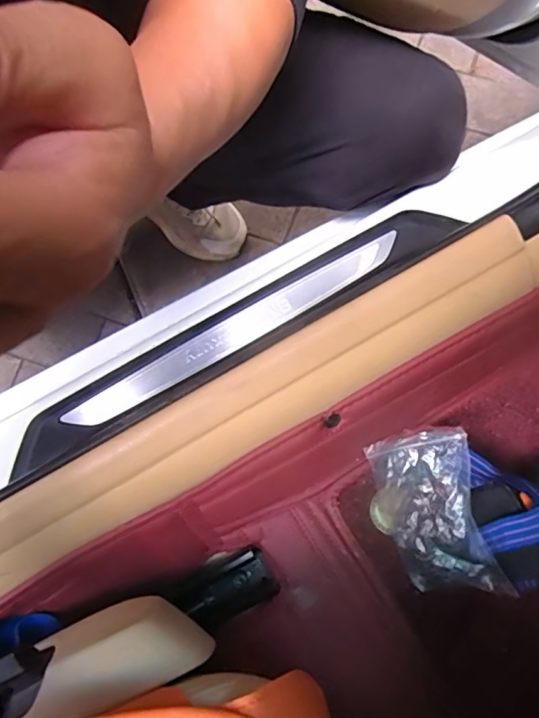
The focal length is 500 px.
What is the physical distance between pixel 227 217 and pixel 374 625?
59.8cm

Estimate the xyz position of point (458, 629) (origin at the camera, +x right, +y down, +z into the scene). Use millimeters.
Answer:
(166, 237, 435)

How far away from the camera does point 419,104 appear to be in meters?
0.41

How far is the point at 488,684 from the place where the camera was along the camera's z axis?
16.79 inches

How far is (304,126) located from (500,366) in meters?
0.29

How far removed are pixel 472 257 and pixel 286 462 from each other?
0.747 feet

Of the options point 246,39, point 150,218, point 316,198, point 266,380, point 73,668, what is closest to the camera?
point 246,39

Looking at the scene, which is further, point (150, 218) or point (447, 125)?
point (150, 218)

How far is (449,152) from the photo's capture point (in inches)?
16.45

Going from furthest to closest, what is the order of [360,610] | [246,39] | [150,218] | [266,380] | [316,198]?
[150,218]
[316,198]
[360,610]
[266,380]
[246,39]

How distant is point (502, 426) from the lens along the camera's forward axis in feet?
1.51

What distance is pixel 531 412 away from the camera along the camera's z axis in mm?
468

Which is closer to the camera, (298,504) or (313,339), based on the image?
(313,339)

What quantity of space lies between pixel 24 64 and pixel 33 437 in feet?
1.23

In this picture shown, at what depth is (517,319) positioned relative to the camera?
1.402 feet

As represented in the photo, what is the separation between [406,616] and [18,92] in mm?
463

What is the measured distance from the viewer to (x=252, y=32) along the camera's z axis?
0.24m

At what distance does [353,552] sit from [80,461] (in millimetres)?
243

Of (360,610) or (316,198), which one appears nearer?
(360,610)

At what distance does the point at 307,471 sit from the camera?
0.43 m

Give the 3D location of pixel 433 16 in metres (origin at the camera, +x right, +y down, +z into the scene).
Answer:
(0.125, -0.263, 0.380)

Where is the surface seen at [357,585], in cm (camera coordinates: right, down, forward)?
(7.7, 19.9, 43.5)

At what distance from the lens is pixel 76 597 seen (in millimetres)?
403
